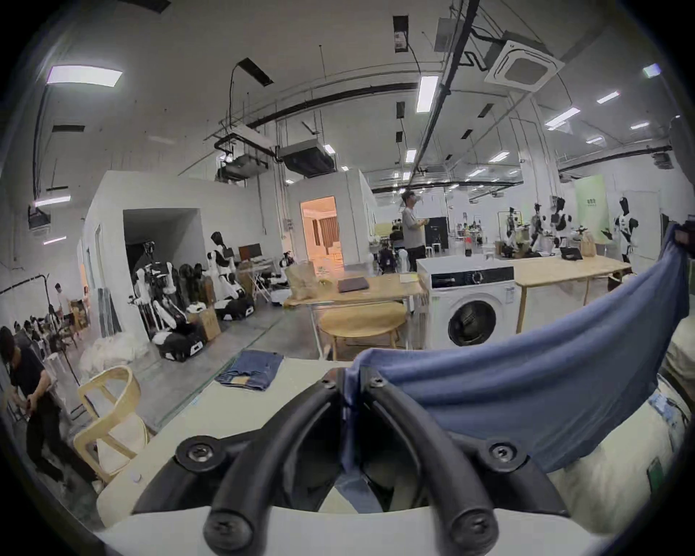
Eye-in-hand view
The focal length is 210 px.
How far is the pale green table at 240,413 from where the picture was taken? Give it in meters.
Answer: 0.559 m
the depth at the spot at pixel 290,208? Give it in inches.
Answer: 233.6 in
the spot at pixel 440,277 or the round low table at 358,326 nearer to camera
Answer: the spot at pixel 440,277
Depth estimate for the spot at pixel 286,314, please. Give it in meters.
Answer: 3.178 m
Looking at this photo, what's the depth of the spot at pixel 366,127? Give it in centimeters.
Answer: 608.3 cm
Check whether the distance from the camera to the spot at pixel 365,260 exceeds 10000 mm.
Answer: nope
